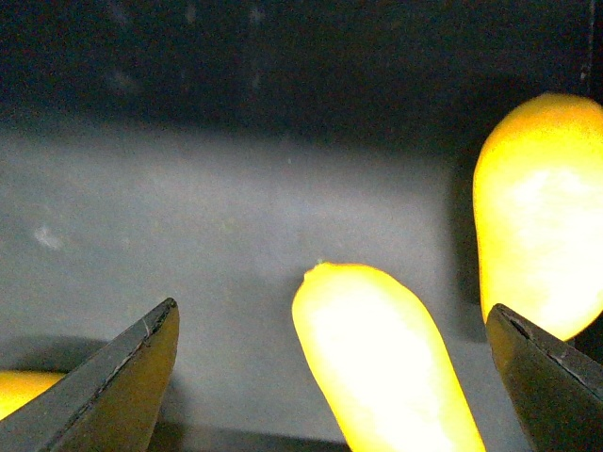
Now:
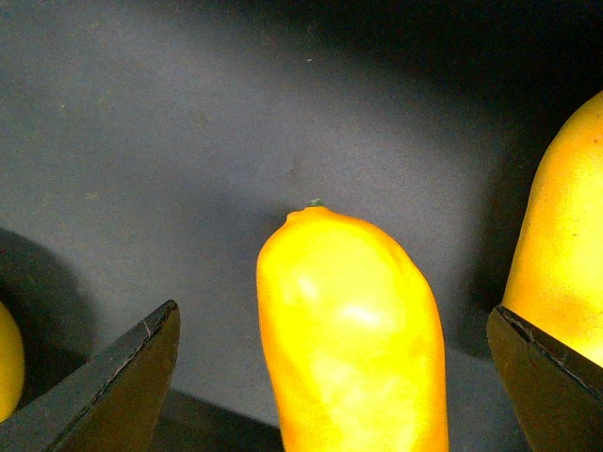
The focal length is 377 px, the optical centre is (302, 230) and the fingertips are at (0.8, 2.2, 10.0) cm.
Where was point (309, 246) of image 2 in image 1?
[325, 293]
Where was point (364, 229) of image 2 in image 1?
[362, 270]
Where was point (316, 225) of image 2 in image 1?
[327, 276]
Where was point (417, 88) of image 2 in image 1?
[373, 160]
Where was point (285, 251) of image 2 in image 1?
[310, 300]
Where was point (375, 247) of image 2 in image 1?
[375, 281]
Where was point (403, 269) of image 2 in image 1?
[399, 293]
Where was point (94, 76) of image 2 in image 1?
[143, 214]
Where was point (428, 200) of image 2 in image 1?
[403, 234]
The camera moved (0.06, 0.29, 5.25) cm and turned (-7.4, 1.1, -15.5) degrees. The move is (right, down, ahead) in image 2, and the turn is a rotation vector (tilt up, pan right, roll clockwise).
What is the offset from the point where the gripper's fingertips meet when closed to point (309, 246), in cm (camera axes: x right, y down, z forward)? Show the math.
Match in image 1: (325, 293)
Lens distortion: small
Without the rotation = (325, 293) rotated by (7.4, -1.1, 15.5) degrees = (307, 247)
Parallax in x = 307 - 309 = -2 px, too small to triangulate
Depth ~ 11.0 cm
Right of the camera = (x - centre x) * depth / focal length = (309 - 302) * 11.0 / 377 = 0.2 cm
Down from the camera = (y - centre y) * depth / focal length = (246 - 230) * 11.0 / 377 = 0.5 cm
From the fingertips = (right, down, depth) - fingertips = (0.2, 0.5, 11.0) - (0.8, 2.2, 10.0) = (-0.6, -1.7, 1.0) cm
Between the fingers? no
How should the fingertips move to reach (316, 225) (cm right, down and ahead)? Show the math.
Match in image 1: (327, 276)
Lens distortion: small
Without the rotation = (327, 276) rotated by (7.4, -1.1, 15.5) degrees = (313, 232)
Parallax in y = 232 - 225 = 7 px, too small to triangulate
Depth ~ 11.5 cm
Right of the camera = (x - centre x) * depth / focal length = (316 - 302) * 11.5 / 377 = 0.4 cm
Down from the camera = (y - centre y) * depth / focal length = (225 - 230) * 11.5 / 377 = -0.2 cm
From the fingertips = (right, down, depth) - fingertips = (0.4, -0.2, 11.5) - (0.8, 2.2, 10.0) = (-0.4, -2.4, 1.5) cm
Between the fingers? no
